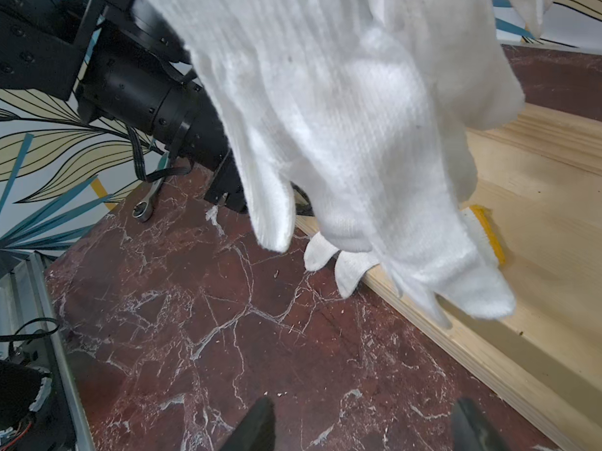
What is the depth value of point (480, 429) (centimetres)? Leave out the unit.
7.2
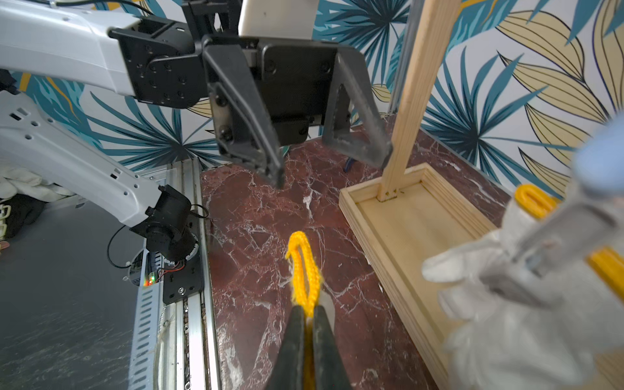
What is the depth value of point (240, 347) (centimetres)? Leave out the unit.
36.1
